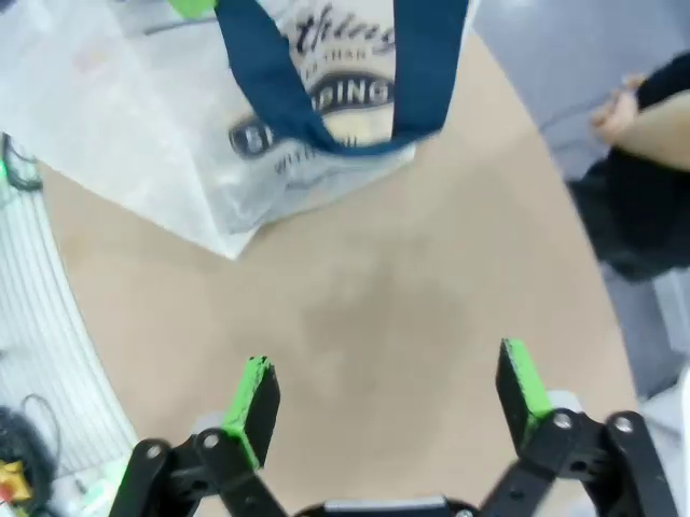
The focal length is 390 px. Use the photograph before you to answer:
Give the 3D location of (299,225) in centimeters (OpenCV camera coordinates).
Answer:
(-5.1, -4.4, 42.0)

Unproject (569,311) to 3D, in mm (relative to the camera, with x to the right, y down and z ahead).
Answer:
(279, 57, 428)

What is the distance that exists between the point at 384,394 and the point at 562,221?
0.983 feet

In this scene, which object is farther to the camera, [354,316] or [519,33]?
[519,33]

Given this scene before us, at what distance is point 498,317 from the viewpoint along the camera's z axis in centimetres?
42.6

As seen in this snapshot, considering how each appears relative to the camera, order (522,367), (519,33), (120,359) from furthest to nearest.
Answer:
(519,33)
(120,359)
(522,367)

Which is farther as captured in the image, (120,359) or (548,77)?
(548,77)

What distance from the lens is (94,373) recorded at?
588 mm

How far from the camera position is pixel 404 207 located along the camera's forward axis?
42.3cm

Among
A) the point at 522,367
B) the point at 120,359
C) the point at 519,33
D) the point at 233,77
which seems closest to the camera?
the point at 522,367

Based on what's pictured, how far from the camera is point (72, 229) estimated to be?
41.4 centimetres

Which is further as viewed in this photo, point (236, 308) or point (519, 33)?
point (519, 33)

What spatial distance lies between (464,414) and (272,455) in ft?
0.761

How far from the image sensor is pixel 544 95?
1268 millimetres

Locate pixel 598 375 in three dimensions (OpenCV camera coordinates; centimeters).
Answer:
(33.8, 14.6, 43.0)

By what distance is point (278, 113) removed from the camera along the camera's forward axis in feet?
0.776

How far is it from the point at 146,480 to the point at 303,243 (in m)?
0.354

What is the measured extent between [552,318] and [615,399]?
0.175m

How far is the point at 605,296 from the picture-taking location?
0.428 m

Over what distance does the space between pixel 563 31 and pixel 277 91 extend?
167.8 cm

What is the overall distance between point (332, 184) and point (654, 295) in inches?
62.73

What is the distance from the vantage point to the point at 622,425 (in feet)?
0.252

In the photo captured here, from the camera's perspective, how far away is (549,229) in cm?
42.7
